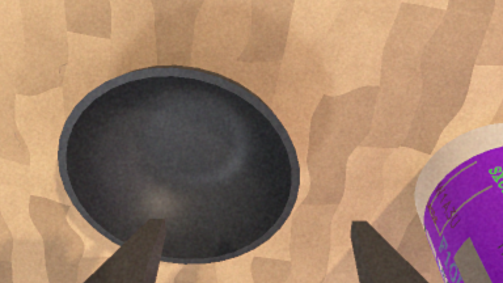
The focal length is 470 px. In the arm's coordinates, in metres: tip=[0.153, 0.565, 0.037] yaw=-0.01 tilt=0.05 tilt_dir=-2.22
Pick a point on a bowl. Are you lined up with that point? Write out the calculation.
Bowl: at (180, 163)
Where the gripper would land: (263, 111)
Offset right in the image: about -0.036 m
Offset up in the image: about -0.040 m
Image right, in the arm's axes = (cos(yaw), sin(yaw)) = (cos(-0.01), sin(-0.01)) = (1.000, -0.010)
Image up, in the arm's axes = (-sin(yaw), cos(yaw)) = (0.010, 1.000)
Move = offset right * image right + offset up * image up = -0.036 * (1.000, -0.010) + (-0.040) * (0.010, 1.000) = (-0.036, -0.040) m
New position = tip + move = (0.153, 0.565) + (-0.036, -0.040) = (0.117, 0.525) m
Distance to move = sqrt((-0.036)^2 + (-0.040)^2) = 0.054 m
Lined up (within 0.02 m)? 0.054 >= 0.02, so no
